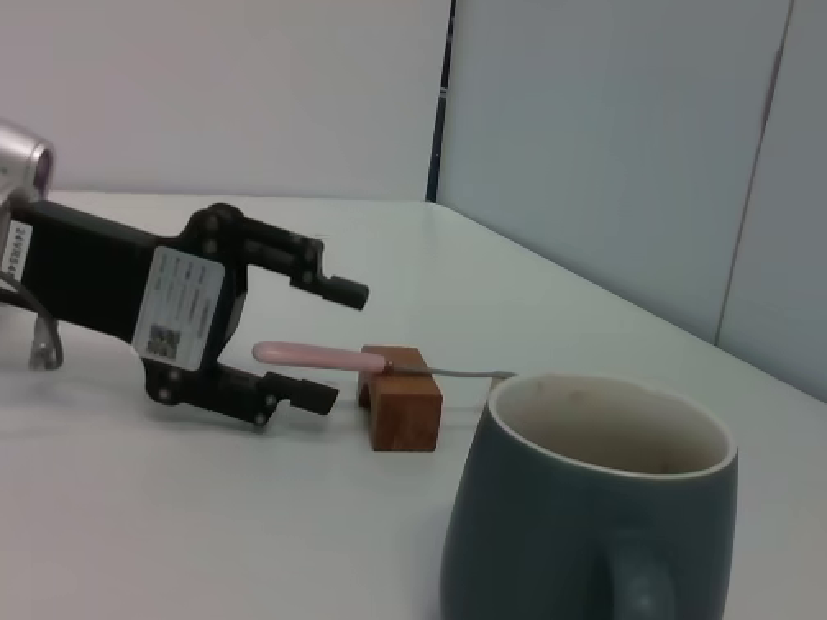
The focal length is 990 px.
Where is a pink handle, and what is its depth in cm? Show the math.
Location: (289, 355)
Edges: (253, 351), (385, 362)
Span in the image = √((385 − 253)² + (362 − 351)²) = 132 px
Real span ≈ 6.0 cm
Depth = focal length × real span / span in the image = 990 × 6.0 / 132 = 45.0 cm
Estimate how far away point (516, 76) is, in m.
0.866
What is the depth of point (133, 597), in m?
0.327
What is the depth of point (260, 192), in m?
0.893
